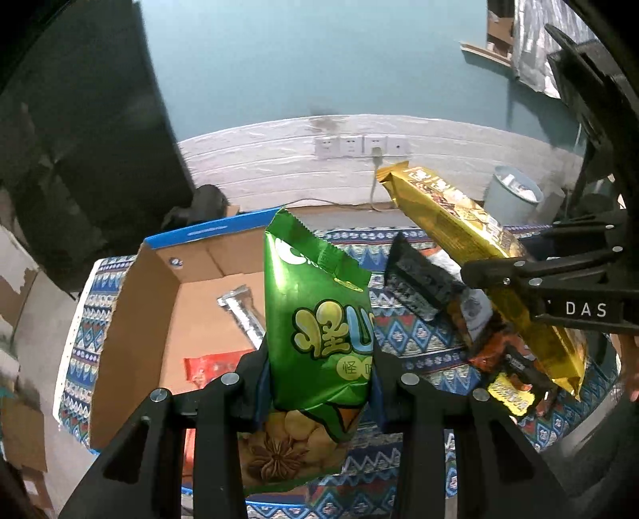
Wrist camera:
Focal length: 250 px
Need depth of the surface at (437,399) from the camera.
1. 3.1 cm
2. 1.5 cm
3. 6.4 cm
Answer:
3.
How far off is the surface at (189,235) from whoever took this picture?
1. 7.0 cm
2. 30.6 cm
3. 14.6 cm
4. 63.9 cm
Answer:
2.
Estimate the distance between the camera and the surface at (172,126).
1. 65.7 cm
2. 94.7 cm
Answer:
1.
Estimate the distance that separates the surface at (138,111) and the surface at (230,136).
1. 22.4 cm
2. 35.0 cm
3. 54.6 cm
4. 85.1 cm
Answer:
2.
